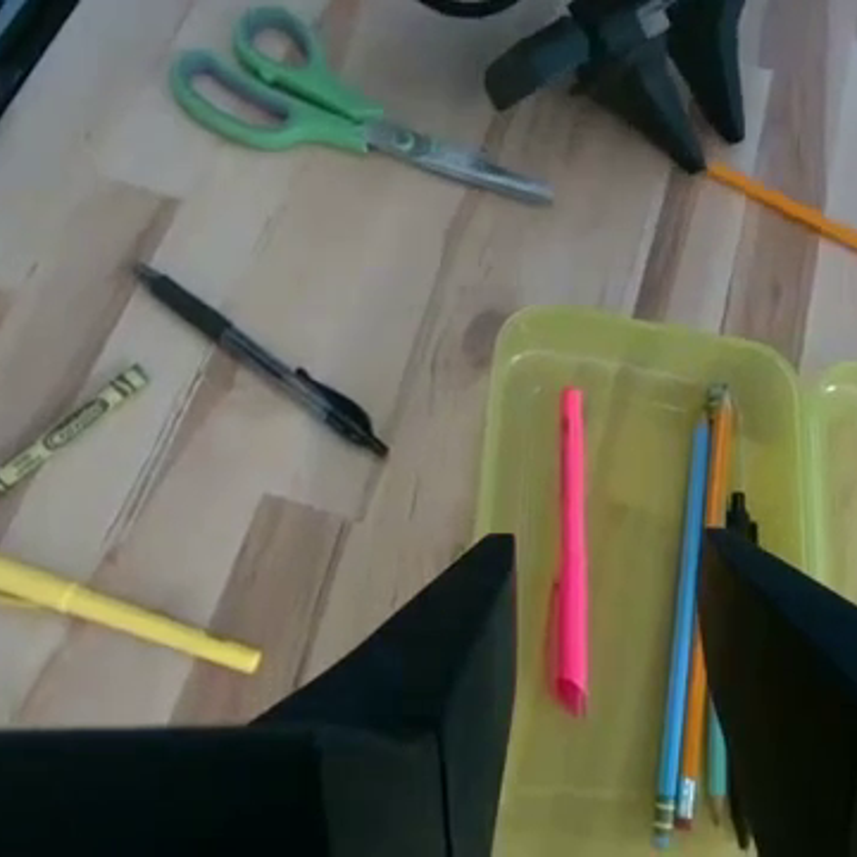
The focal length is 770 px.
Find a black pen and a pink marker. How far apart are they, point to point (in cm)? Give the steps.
Black pen: at (260, 358), depth ≈ 33.6 cm
Pink marker: at (570, 548), depth ≈ 32.0 cm
Offset across the image ≈ 15.7 cm
Depth offset = 33.6 − 32.0 = 1.6 cm
Distance = √(offset across the image² + depth offset²) = √(15.7² + 1.6²) = 15.8 cm
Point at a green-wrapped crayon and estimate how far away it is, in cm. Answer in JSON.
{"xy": [48, 446], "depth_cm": 30.9}
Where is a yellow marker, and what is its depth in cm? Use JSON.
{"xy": [77, 603], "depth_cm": 29.0}
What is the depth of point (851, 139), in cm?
43.6
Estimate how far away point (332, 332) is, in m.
0.349
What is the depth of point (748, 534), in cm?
34.1
